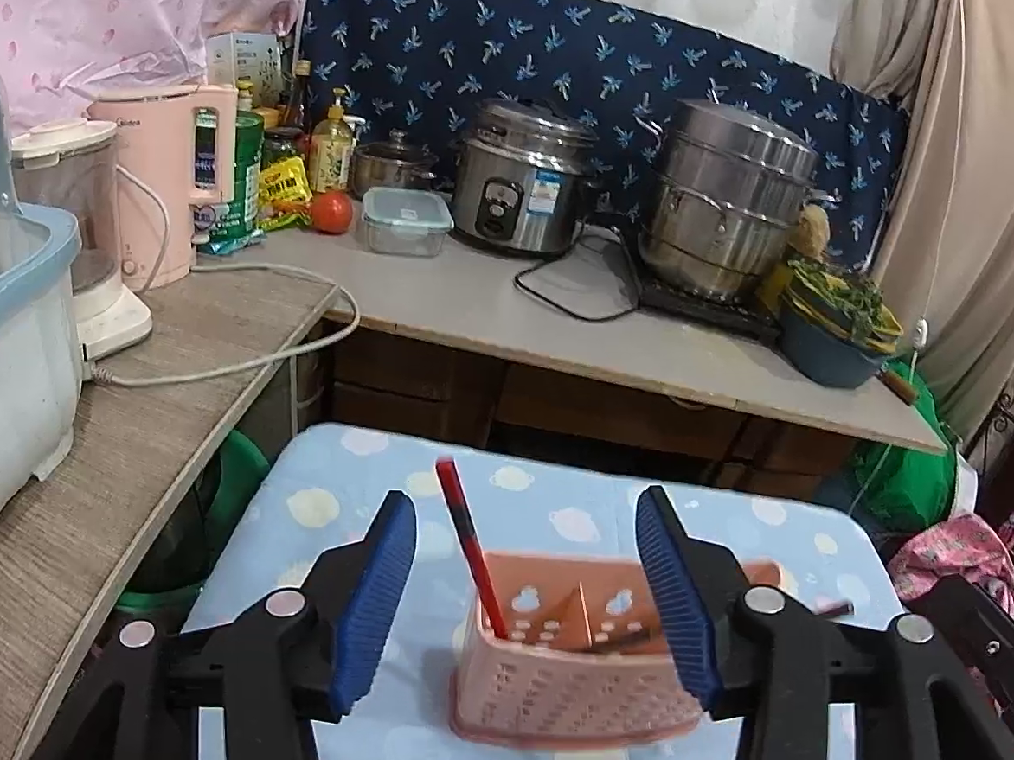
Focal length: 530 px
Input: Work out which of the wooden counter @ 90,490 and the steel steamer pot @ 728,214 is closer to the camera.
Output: The wooden counter
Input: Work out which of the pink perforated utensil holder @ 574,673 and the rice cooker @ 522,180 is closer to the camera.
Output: The pink perforated utensil holder
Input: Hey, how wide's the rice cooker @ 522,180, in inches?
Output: About 10.3 in
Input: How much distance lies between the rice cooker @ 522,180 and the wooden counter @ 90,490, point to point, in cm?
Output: About 76.5 cm
